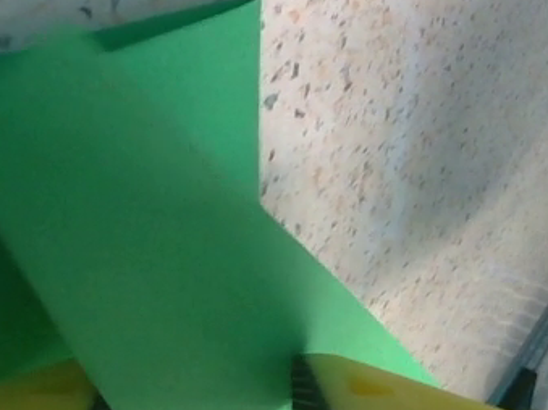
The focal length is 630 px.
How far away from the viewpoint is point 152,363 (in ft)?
0.260

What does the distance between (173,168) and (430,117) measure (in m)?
0.142

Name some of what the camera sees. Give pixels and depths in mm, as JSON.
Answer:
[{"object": "paper plane", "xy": [122, 236], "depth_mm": 73}]

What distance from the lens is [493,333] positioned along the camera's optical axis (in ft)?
1.204

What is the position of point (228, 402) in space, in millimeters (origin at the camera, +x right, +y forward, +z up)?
(-6, 88, -27)

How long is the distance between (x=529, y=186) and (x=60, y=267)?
1.040 ft

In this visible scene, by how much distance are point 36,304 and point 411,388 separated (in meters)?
0.051

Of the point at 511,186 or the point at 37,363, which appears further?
the point at 511,186

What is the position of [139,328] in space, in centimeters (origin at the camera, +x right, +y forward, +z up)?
(-1.7, 7.7, -1.5)

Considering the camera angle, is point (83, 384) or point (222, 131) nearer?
point (83, 384)

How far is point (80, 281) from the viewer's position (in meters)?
0.073

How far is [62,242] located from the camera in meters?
0.071

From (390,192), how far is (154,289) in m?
0.124

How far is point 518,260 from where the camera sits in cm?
37.1

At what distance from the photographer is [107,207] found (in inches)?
2.84

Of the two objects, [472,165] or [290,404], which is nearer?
[290,404]

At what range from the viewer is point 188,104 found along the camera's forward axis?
104 millimetres

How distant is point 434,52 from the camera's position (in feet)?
0.625
